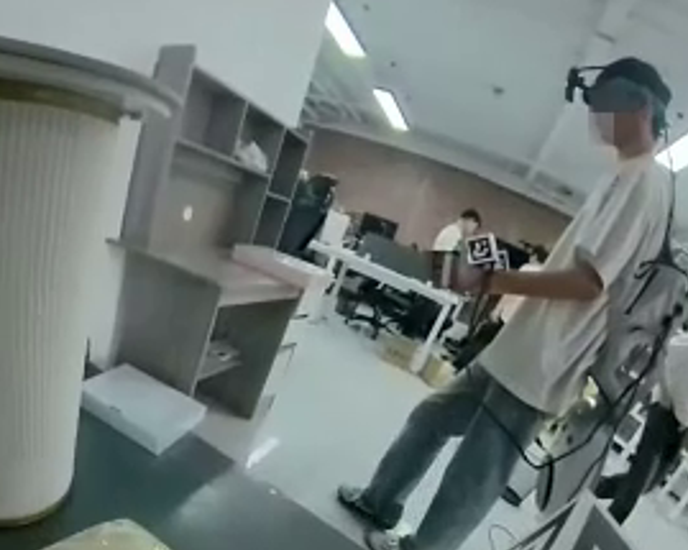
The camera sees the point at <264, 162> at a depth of 1.7 m.
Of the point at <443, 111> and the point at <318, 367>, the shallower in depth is the point at <318, 367>.
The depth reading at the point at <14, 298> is 0.4 m.
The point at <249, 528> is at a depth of 0.7 m.
